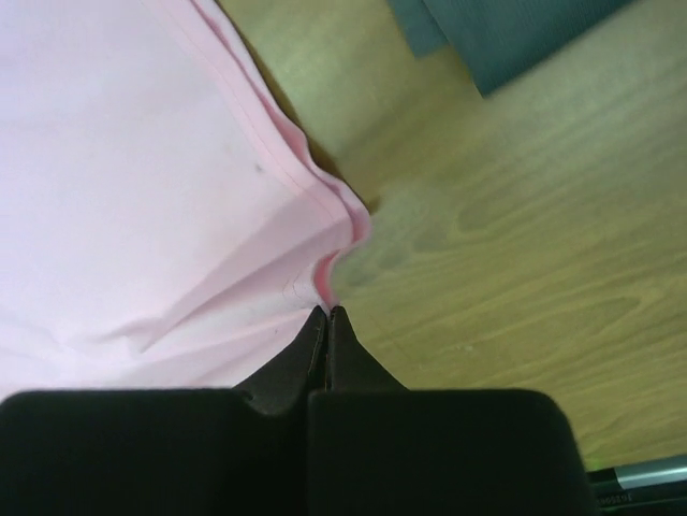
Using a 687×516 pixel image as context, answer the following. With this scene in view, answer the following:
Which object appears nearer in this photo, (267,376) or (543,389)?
(267,376)

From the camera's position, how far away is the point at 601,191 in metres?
0.172

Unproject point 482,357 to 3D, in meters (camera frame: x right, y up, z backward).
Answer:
(0.074, -0.053, -0.229)

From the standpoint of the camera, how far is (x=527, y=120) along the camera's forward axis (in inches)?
6.44

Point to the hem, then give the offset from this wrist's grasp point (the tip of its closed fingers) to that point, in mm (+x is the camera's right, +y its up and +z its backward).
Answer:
(323, 194), offset (-4, 50, -44)

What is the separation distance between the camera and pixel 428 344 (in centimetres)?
23.2

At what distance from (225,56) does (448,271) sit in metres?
0.137

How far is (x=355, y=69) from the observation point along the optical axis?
166mm

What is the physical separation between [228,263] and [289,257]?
3.6 cm

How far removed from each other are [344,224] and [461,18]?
0.096 meters

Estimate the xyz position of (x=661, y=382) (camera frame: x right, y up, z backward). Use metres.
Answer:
(0.163, -0.063, -0.215)

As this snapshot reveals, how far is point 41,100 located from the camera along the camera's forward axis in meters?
0.197

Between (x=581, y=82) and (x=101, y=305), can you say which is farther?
(x=101, y=305)

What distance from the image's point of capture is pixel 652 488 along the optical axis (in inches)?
10.11

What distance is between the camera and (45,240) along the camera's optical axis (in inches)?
9.51

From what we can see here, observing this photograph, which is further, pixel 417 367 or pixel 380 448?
pixel 417 367

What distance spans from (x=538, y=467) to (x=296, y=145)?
17.2 cm

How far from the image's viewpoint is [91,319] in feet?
0.880
